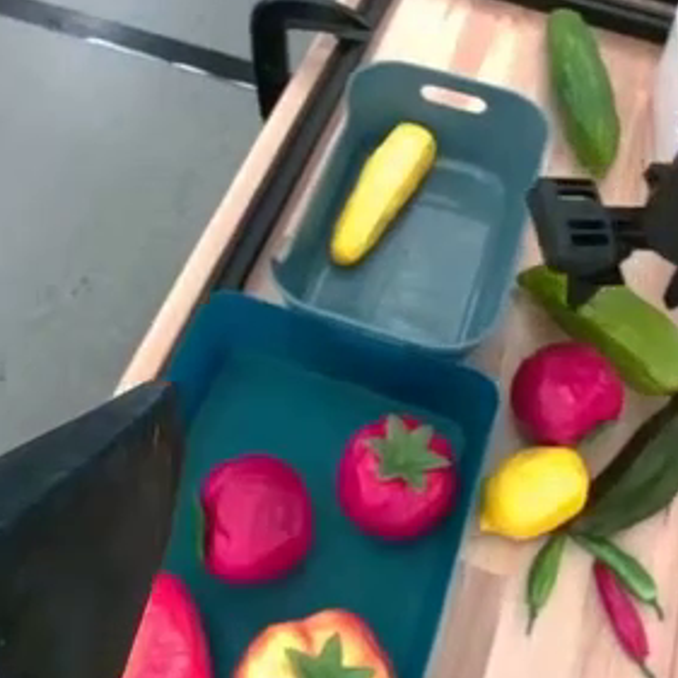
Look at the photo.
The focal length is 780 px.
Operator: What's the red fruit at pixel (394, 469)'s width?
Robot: 6.4cm.
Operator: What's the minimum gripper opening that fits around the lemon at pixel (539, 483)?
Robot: 6.0cm.
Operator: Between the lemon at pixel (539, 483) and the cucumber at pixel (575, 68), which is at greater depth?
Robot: The cucumber.
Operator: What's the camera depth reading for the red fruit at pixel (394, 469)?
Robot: 42.2cm.
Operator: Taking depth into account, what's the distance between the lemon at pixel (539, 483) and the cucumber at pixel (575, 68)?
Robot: 33.8cm.
